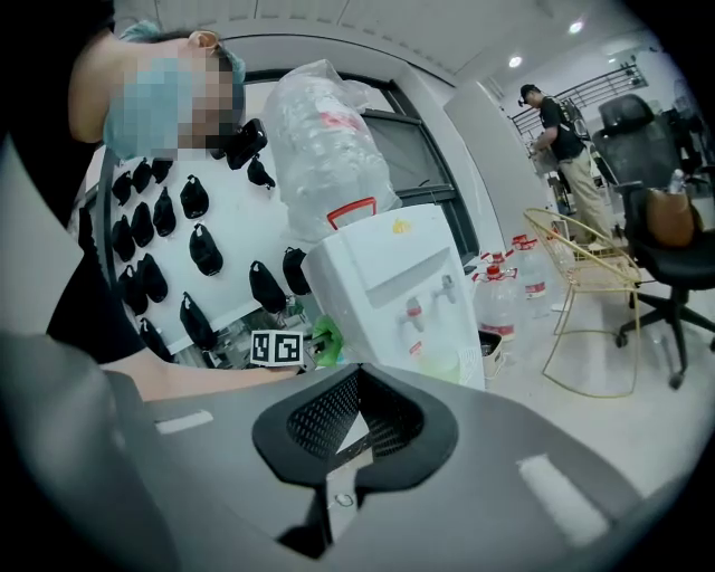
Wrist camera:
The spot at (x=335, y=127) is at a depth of 276 mm.
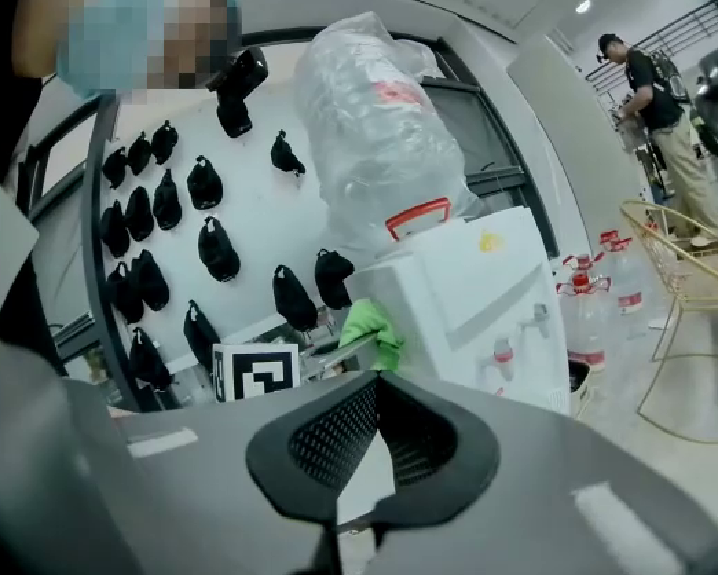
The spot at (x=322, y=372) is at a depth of 208 mm.
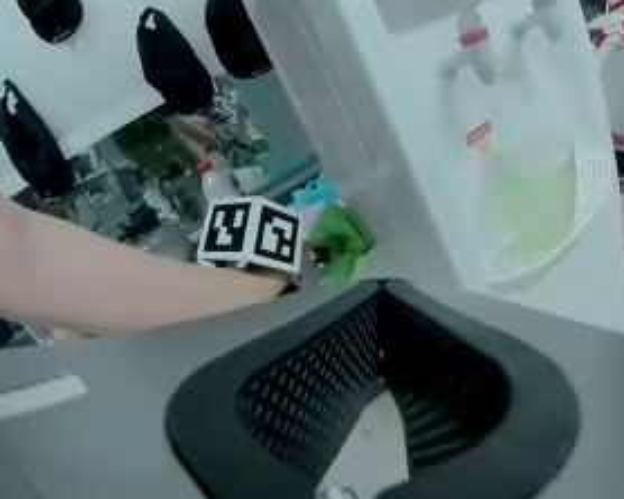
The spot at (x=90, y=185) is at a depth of 849 mm.
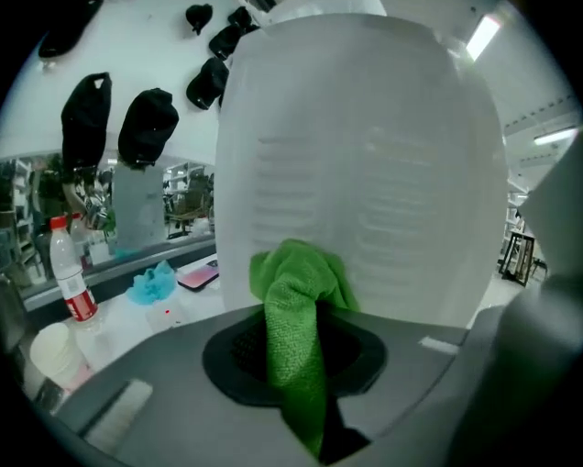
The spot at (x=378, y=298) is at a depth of 94 mm.
